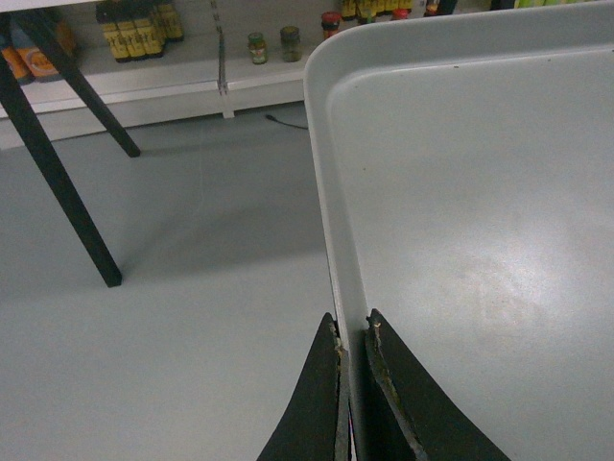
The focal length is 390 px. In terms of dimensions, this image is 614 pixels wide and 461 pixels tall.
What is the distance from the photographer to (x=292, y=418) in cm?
6.6

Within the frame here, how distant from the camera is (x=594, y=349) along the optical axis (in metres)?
0.10

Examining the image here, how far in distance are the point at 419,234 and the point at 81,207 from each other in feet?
3.25

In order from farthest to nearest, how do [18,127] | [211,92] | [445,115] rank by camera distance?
[211,92] → [18,127] → [445,115]

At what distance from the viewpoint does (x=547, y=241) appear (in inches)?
4.56

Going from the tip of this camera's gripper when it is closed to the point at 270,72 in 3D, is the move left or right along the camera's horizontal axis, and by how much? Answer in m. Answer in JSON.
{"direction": "left", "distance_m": 0.166}

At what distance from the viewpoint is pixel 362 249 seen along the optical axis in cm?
11.9

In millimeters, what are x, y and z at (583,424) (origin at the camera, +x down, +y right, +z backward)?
(45, 65, -92)

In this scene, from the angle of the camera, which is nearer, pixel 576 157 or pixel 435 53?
pixel 576 157

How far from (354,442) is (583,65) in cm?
16.7

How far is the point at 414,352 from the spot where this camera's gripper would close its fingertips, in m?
0.02

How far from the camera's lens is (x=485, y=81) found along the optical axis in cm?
15.4

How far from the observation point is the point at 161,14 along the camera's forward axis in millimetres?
1445

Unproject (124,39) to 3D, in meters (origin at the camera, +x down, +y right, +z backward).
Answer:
(-0.714, -0.684, -1.387)

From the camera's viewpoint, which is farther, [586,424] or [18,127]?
[18,127]

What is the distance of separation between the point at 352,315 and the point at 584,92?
0.437ft

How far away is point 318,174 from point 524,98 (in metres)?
0.10

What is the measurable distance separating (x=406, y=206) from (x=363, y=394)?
0.06 metres

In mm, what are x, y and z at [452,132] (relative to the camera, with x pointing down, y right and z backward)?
(-40, 52, -144)

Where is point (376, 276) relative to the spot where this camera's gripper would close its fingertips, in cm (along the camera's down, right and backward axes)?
(-1.1, 1.0, -1.4)

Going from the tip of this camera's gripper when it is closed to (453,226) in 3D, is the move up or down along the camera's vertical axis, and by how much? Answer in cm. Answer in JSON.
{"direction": "up", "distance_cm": 2.6}

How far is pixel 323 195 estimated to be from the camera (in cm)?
11.1

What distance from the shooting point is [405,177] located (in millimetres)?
134

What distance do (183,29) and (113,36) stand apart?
28.9cm

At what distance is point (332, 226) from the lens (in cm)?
10.6

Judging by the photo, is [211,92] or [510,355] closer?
[510,355]

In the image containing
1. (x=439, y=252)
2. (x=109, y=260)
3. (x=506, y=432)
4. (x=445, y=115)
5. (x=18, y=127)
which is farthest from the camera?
(x=109, y=260)
